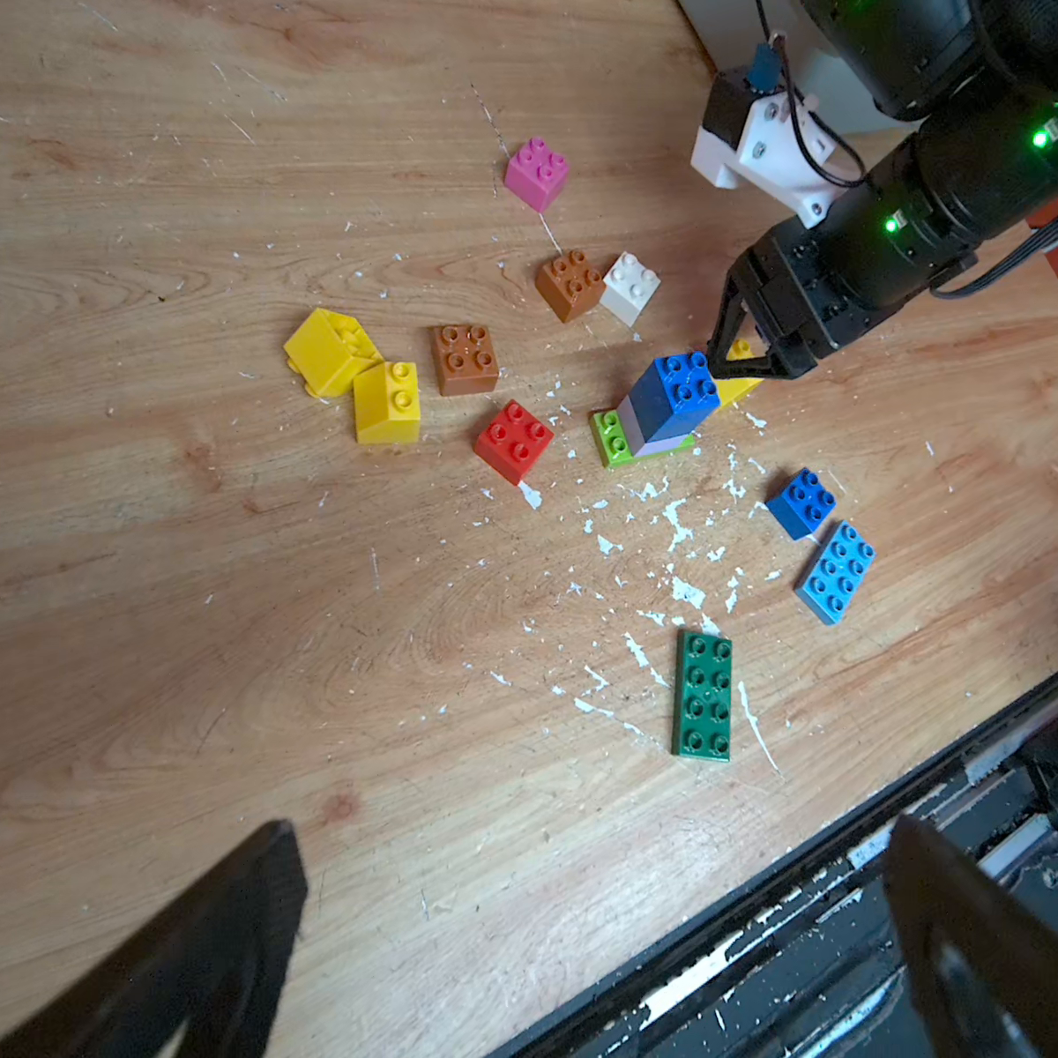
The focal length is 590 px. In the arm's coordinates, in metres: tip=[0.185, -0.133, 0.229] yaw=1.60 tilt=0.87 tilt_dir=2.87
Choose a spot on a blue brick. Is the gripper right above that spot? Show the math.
Blue brick: at (829, 585)
Spot straight below the gripper: (437, 777)
Gap right in the picture: about 0.239 m
Gap up in the picture: about 0.105 m
Picture right, in the arm's axes = (cos(yaw), sin(yaw)) = (cos(1.60), sin(1.60)) = (-0.029, 1.000)
Picture up, in the arm's axes = (-sin(yaw), cos(yaw)) = (-1.000, -0.029)
Move = gap right * picture right + gap up * picture up = 0.239 * (-0.029, 1.000) + 0.105 * (-1.000, -0.029) = (-0.112, 0.236) m
Target = tip + move = (0.185, -0.133) + (-0.112, 0.236) = (0.073, 0.103) m
Distance to move = sqrt((-0.112)^2 + 0.236^2) = 0.261 m
Lined up (within 0.02 m)? 0.261 >= 0.02, so no
